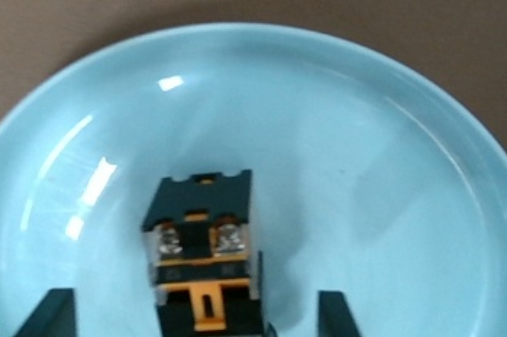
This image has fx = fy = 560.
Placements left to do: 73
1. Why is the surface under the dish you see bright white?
It isn't white; it's brown.
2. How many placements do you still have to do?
I have 73 placements left to do.
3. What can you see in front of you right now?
A black and orange block-like electrical part with two shiny metal screws sits on a light blue plate on a brown surface, with the dark tips of my gripper at the bottom edge.
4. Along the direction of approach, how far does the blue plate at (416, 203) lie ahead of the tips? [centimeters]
0.8
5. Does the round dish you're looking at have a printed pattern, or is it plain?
It is plain, with a smooth, glossy surface that shows bright reflections.
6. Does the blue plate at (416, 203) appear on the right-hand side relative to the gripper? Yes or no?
yes
